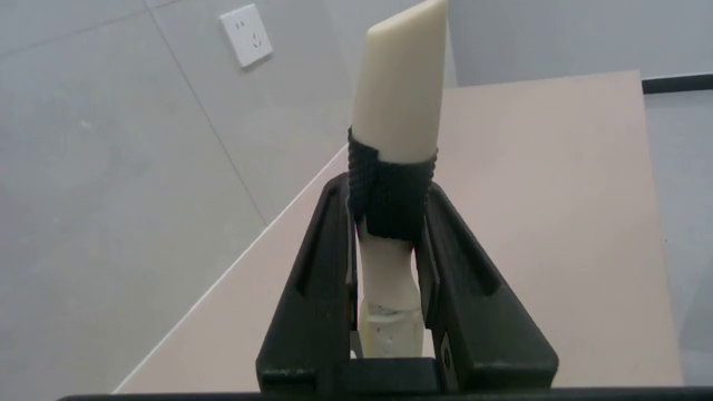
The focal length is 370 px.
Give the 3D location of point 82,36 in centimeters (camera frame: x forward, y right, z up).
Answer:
(42.5, -32.4, 20.0)

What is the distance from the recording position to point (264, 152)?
69.1 centimetres

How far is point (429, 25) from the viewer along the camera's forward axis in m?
0.068

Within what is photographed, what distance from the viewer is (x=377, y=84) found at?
7.4cm

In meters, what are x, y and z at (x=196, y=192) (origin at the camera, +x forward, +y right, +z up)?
(0.572, -0.252, 0.020)

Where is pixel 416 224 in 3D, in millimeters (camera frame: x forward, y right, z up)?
(94, 15, -5)

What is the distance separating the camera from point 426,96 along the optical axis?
2.96 inches

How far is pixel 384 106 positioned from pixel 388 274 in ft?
0.166

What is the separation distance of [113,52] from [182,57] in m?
0.098

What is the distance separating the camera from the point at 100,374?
47.0cm

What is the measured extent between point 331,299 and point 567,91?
1.039m

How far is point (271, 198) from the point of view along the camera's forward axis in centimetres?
71.6

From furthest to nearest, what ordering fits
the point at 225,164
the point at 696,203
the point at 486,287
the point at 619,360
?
the point at 696,203, the point at 225,164, the point at 619,360, the point at 486,287

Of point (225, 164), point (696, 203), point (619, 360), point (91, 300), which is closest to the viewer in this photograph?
point (619, 360)

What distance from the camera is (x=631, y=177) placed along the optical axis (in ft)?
1.924

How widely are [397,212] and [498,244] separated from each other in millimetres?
491

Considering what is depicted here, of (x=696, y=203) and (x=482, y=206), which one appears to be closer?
(x=482, y=206)

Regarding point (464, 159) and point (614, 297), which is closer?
point (614, 297)

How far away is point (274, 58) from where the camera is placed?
69.5 cm

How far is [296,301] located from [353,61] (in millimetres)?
932

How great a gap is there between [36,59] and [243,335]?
413 millimetres

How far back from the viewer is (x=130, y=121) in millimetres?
478

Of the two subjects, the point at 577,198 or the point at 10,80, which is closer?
the point at 10,80
